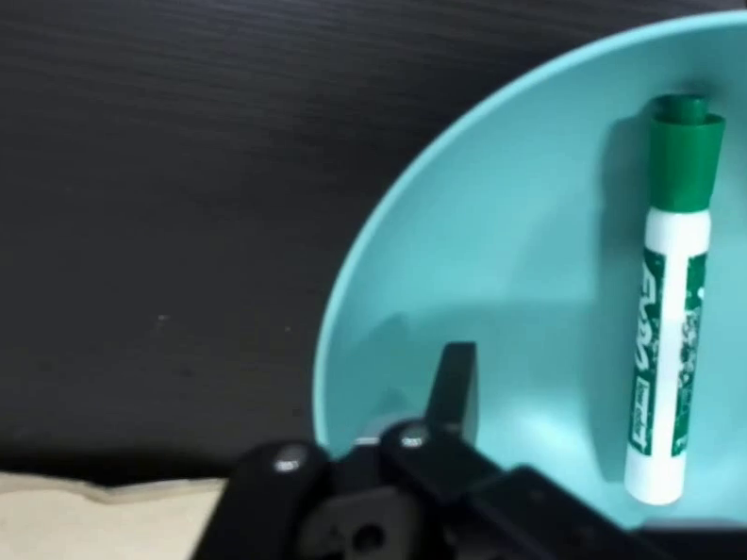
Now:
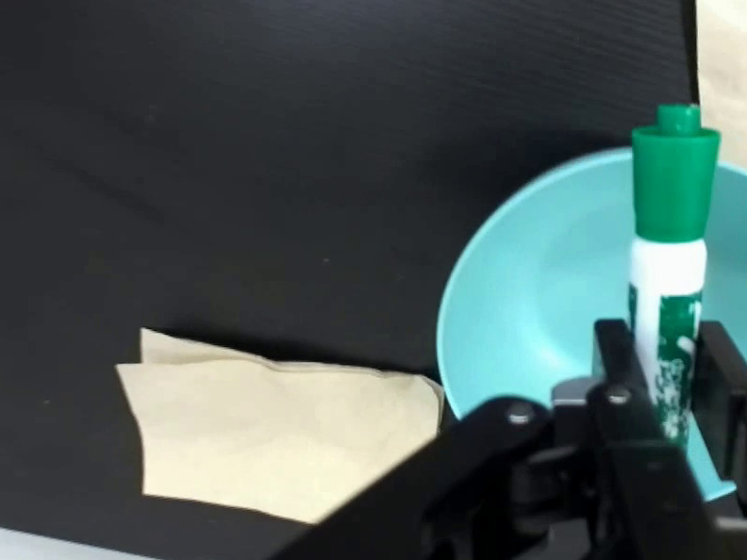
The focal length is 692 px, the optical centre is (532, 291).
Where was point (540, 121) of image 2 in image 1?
[480, 31]
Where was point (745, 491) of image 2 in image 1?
on the gripper
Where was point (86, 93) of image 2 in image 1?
out of view
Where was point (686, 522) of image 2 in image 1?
on the gripper
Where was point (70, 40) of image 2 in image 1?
out of view
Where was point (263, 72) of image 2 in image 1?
out of view
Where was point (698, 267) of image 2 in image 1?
moved
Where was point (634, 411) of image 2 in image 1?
on the gripper
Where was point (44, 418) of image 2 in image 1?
out of view
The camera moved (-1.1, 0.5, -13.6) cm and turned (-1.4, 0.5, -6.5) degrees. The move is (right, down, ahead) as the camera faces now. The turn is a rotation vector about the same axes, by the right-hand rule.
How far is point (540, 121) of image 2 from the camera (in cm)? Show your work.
Same point in image 1: (480, 31)
Lens distortion: small
With the camera's turn undone = (480, 31) rotated by (1.4, -0.5, 6.5) degrees = (504, 7)
Shift in y = 7 - 121 = -114 px
Pixels from centre = 7 - 291 = -284 px
Depth = (focal length * move down - pixels from centre * move ahead) / shift = (692 * 0.5 - (-284) * (-13.6)) / (-114) = (346 - 3862.4) / (-114) = -3516.4 / (-114) = 30.8 cm
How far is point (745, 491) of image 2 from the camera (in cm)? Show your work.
Same point in image 1: it moves with the camera, so can't triangulate
Estimated depth ≈ 12.9 cm
